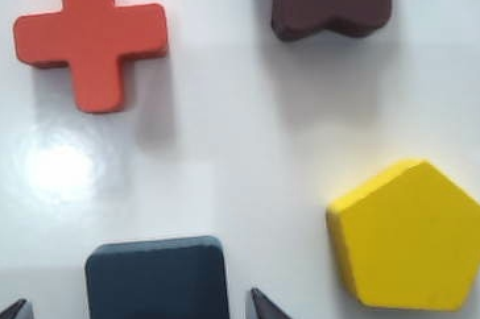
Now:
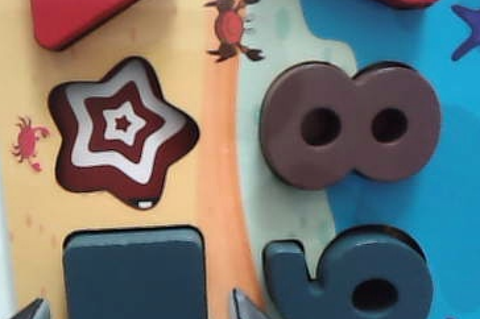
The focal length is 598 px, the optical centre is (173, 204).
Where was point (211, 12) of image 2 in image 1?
out of view
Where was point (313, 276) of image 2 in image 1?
out of view
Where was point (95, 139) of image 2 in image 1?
out of view
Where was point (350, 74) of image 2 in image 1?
out of view
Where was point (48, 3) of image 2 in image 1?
out of view
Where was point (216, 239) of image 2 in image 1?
out of view
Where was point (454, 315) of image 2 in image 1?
out of view
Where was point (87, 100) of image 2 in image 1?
out of view
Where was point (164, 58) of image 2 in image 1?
out of view
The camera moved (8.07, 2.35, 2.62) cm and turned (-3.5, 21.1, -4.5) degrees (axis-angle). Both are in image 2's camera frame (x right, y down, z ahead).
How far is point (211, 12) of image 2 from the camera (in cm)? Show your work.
Match in image 1: out of view, so can't triangulate
Depth ~ 14.2 cm
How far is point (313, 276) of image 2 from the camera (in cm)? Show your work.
Match in image 1: out of view, so can't triangulate
Depth ~ 15.5 cm
